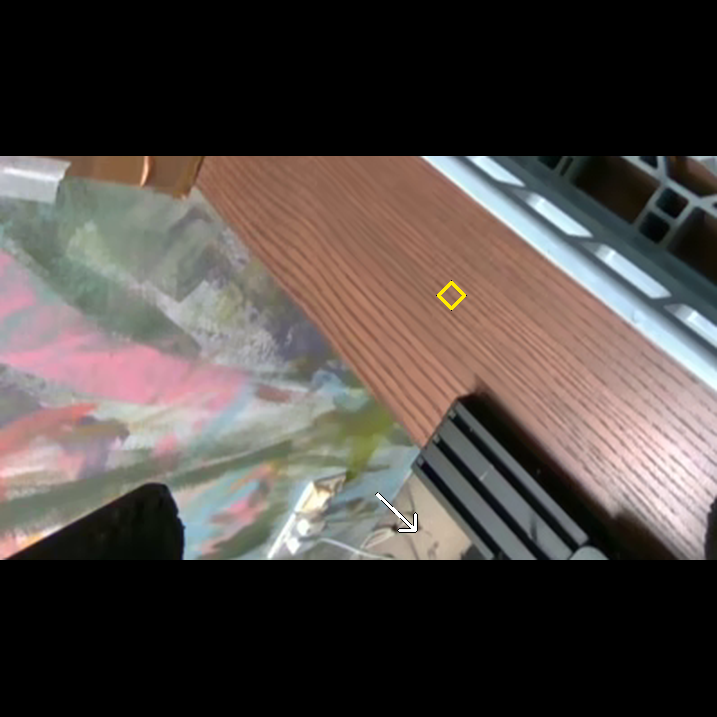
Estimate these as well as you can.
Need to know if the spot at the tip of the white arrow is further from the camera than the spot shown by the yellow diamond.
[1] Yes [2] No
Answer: [1]
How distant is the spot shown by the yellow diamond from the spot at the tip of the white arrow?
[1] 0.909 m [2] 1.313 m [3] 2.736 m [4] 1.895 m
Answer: [2]
